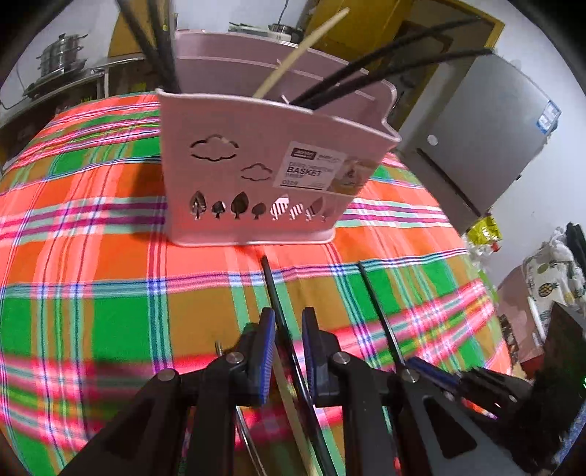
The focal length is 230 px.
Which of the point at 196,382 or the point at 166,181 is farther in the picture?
the point at 166,181

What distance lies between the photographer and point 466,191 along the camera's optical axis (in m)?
0.802

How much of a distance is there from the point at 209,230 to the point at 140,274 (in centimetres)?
5.9

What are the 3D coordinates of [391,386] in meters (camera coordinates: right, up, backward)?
(0.035, -0.045, -0.063)

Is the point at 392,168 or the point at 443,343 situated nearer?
the point at 443,343

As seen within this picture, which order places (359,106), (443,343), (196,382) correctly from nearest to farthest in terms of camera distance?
(196,382)
(359,106)
(443,343)

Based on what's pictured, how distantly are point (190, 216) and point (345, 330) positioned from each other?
13.4 centimetres

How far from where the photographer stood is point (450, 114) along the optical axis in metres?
0.713

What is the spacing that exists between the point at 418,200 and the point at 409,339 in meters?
0.237

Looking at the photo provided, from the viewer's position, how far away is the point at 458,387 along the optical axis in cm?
10.6

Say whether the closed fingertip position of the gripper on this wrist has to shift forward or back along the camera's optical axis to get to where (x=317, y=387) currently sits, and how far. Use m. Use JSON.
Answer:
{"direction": "back", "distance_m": 0.064}

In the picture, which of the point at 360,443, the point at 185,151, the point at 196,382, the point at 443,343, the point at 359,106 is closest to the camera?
the point at 360,443

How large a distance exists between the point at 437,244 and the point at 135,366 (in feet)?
1.113

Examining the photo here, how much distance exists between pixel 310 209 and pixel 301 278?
0.052 metres

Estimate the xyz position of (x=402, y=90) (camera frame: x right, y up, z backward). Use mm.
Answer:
(1912, 2827, -2718)

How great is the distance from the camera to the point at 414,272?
0.698ft

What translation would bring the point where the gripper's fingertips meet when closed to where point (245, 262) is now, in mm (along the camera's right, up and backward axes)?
(-32, 30, -31)

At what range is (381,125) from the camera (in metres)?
0.135

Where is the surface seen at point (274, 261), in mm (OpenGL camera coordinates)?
(-12, -4, -170)

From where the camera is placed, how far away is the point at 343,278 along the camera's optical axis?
18.1cm

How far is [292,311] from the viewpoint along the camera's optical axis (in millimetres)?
152

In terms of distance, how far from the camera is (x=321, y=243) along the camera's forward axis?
195 mm

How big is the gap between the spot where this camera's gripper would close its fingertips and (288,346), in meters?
0.024

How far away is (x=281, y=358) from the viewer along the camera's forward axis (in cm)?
13.1

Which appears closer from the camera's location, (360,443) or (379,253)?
(360,443)

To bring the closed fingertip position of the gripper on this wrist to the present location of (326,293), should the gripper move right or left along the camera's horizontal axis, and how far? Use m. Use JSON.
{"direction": "right", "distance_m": 0.027}

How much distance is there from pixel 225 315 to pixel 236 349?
0.051 m
